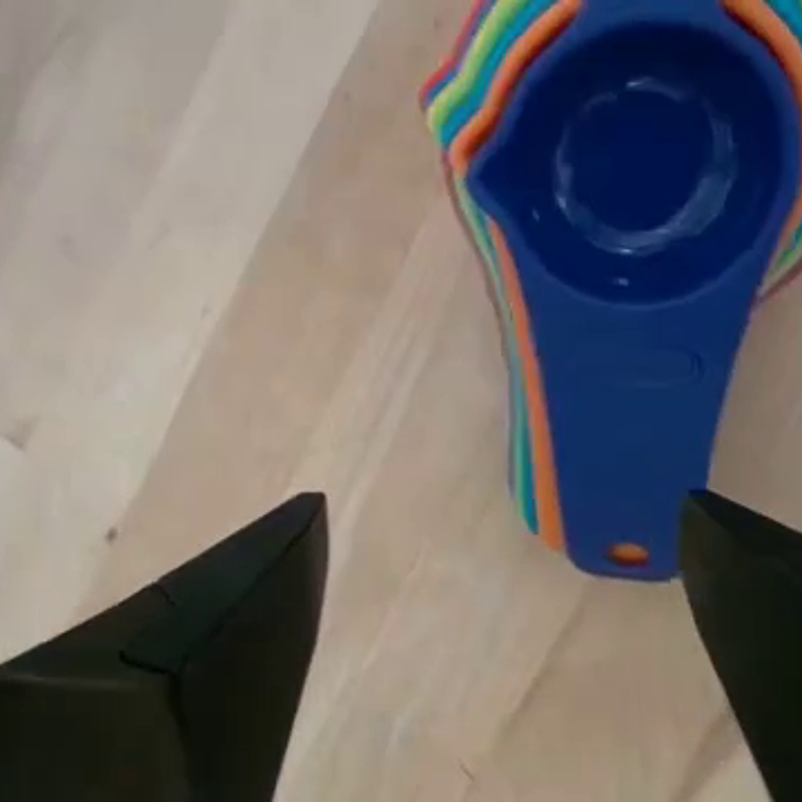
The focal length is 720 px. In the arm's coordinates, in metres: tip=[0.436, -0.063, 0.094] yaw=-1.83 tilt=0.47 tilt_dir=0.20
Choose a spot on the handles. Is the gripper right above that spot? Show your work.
Handles: at (620, 455)
Where the gripper would land: (544, 508)
Error right in the image ~ 0.017 m
Error up in the image ~ 0.012 m
Image right, in the arm's axes = (cos(yaw), sin(yaw)) = (cos(-1.83), sin(-1.83)) = (-0.256, -0.967)
Image up, in the arm's axes = (-sin(yaw), cos(yaw)) = (0.967, -0.256)
Move = error right * image right + error up * image up = 0.017 * (-0.256, -0.967) + 0.012 * (0.967, -0.256) = (0.007, -0.020) m
Goal = tip + move = (0.436, -0.063) + (0.007, -0.020) = (0.443, -0.083) m
Distance to move = sqrt(0.007**2 + (-0.020)**2) = 0.021 m
Lined up (within 0.02 m)? 0.021 >= 0.02, so no
